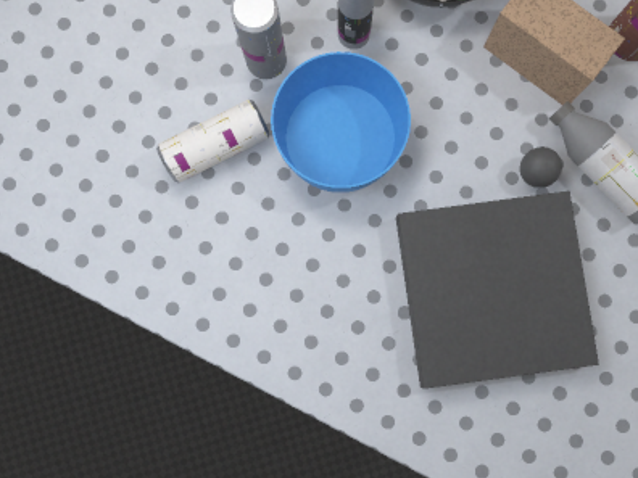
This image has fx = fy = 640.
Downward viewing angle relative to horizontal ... 80°
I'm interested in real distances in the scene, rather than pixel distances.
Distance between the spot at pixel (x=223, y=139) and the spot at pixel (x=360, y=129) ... 0.18 meters
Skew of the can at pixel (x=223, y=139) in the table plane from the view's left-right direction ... 27°
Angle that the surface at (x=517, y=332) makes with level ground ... 0°
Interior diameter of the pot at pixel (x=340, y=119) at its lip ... 0.16 meters
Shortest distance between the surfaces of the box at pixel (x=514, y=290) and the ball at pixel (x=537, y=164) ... 0.01 meters
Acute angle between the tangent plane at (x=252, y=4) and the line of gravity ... 90°
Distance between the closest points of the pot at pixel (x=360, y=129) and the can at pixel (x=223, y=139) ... 0.01 meters
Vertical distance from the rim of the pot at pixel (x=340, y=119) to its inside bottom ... 0.07 meters
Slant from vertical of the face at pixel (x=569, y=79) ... 0°
